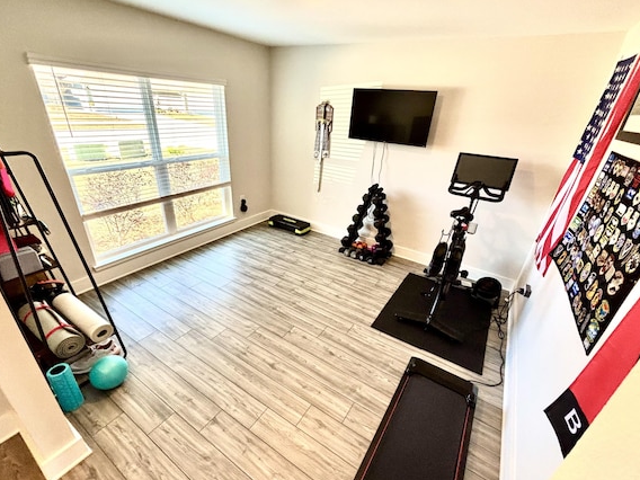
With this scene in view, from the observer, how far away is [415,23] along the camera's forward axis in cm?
240

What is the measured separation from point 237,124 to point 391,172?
208 centimetres

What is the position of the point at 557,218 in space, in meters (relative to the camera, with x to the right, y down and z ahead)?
(1.69, -0.15, 2.12)

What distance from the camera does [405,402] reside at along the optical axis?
1.86m

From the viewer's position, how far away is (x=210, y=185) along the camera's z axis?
3.71m

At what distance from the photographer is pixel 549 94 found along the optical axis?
261cm

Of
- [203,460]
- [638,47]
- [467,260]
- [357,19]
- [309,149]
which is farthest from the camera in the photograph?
[309,149]

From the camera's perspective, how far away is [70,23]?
2.21 meters

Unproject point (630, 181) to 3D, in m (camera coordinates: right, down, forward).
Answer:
(1.29, -0.24, 1.25)

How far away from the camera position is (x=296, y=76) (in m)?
3.85

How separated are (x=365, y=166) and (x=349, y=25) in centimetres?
149

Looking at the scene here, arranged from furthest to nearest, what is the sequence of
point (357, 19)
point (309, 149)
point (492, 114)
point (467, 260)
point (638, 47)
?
point (309, 149) > point (467, 260) > point (492, 114) > point (357, 19) > point (638, 47)

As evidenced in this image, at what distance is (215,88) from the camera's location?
3.44 m

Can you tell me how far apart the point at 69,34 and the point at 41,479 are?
115 inches

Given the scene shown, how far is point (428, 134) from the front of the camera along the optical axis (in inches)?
124

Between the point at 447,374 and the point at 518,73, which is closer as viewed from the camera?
the point at 447,374

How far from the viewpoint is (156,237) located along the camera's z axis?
3.32m

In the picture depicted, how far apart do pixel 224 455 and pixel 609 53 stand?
12.8 ft

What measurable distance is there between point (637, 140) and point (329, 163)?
117 inches

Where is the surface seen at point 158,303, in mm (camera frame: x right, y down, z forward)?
(-1510, 597, 2632)

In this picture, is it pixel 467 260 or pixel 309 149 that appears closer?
pixel 467 260

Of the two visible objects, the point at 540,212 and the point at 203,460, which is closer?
the point at 203,460

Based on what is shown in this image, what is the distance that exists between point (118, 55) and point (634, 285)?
12.0 feet
